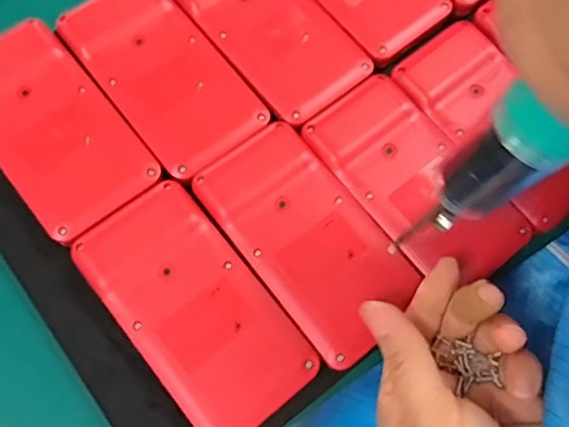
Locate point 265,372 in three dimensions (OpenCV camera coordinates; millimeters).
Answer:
(-8, 72, 262)

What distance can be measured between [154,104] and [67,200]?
66 millimetres

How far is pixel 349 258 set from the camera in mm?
280

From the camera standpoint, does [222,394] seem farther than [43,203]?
No

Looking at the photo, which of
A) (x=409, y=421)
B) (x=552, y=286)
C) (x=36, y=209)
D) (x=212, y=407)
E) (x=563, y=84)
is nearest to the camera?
(x=563, y=84)

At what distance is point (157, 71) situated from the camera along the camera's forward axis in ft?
1.026

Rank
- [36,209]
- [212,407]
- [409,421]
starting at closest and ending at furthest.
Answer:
[409,421]
[212,407]
[36,209]

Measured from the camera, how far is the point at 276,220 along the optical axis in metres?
0.286

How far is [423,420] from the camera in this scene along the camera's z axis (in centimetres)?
22.1

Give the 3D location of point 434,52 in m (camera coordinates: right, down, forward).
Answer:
(0.083, -0.089, 0.317)

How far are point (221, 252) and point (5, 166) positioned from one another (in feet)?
0.381

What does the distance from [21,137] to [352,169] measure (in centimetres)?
16.8

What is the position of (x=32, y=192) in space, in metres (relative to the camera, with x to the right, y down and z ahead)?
(-0.123, -0.010, 0.287)

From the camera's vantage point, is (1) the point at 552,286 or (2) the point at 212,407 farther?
(1) the point at 552,286

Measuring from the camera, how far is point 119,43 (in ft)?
1.039

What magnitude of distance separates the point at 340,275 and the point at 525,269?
0.412ft

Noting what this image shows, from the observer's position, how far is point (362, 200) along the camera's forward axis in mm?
292

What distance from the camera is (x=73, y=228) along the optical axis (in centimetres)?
28.1

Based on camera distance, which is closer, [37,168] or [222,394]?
[222,394]

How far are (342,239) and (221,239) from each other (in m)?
0.059

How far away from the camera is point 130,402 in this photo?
0.274 meters

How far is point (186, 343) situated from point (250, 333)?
2.9 cm

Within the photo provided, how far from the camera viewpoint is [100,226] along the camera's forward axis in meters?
0.282
